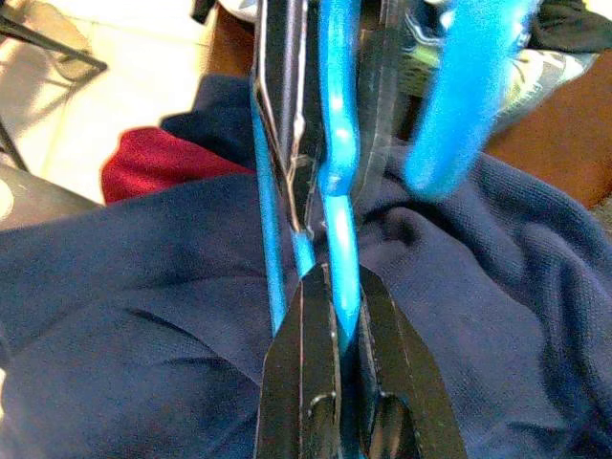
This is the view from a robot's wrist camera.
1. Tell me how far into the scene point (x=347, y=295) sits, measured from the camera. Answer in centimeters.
Estimated at 7.9cm.
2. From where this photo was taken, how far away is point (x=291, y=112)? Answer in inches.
That's 3.3in.
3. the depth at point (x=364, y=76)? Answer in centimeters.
I'd estimate 9.3cm.
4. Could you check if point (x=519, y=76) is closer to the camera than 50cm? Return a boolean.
true
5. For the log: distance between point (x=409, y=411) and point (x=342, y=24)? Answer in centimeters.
7.7cm or so.
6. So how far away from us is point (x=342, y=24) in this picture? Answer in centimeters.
Roughly 8.3cm.
